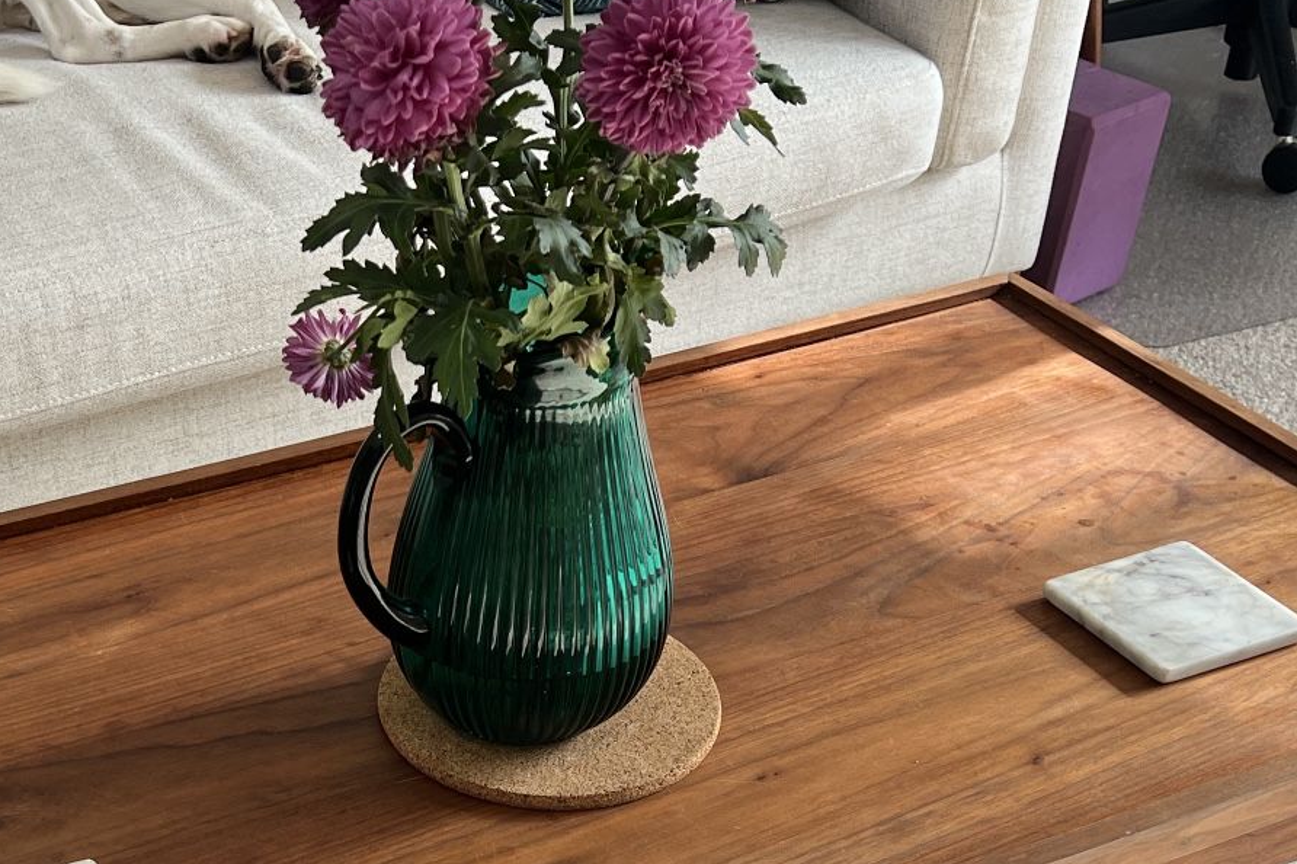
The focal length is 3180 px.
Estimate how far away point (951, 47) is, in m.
2.477
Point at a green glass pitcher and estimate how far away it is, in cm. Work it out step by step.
Pixel: (522, 556)
Opposite edges: (505, 744), (545, 360)
Apparent span = √((545 - 505)² + (744 - 360)²) = 386 px
Physical span ≈ 19.2 cm
Depth = focal length · physical span / apparent span = 3180 · 19.2 / 386 = 158.2 cm
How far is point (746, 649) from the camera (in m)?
1.745
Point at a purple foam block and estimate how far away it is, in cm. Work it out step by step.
Pixel: (1099, 181)
Opposite edges: (1070, 298), (1126, 77)
Apparent span = √((1126 - 1070)² + (298 - 77)²) = 228 px
Physical span ≈ 20.0 cm
Depth = focal length · physical span / apparent span = 3180 · 20.0 / 228 = 278.9 cm
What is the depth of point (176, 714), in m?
1.708
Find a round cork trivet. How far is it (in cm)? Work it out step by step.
Pixel: (575, 761)
Opposite edges: (404, 758), (716, 732)
Apparent span = √((716 - 404)² + (758 - 732)²) = 313 px
Physical span ≈ 16.2 cm
Depth = focal length · physical span / apparent span = 3180 · 16.2 / 313 = 164.6 cm
